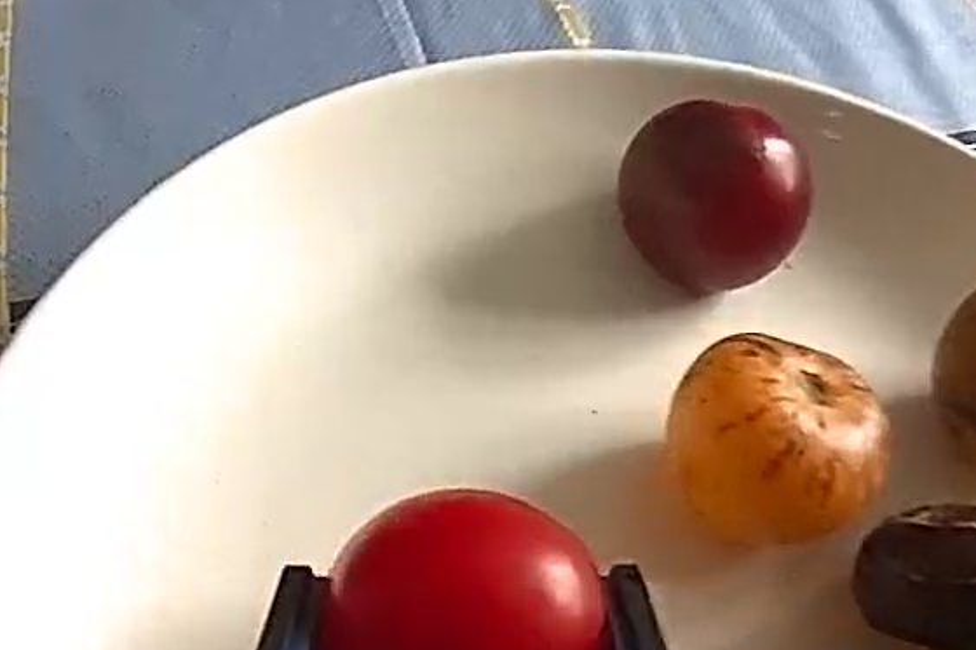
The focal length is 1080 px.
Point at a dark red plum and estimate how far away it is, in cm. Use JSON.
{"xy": [713, 196], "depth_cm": 20.3}
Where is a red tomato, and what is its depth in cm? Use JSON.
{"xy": [466, 622], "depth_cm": 10.4}
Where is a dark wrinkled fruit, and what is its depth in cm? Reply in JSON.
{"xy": [971, 584], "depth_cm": 15.3}
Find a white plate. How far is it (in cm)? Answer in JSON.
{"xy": [196, 410], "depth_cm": 18.2}
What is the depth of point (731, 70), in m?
0.230
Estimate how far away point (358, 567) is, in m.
0.110
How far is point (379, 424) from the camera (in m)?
0.198
